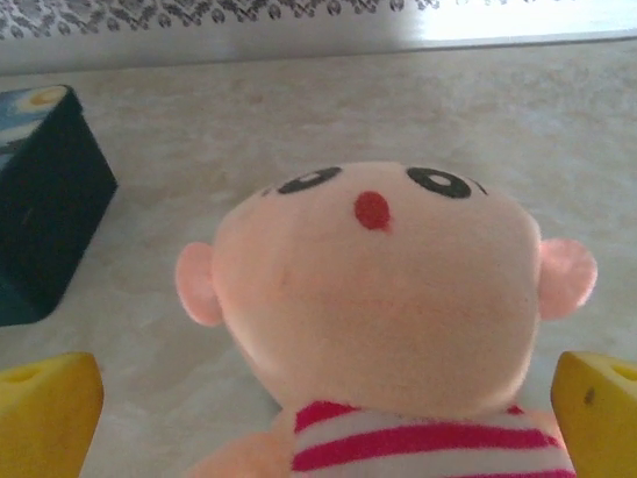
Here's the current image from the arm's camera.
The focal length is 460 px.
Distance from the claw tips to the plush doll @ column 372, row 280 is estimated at 36 mm.
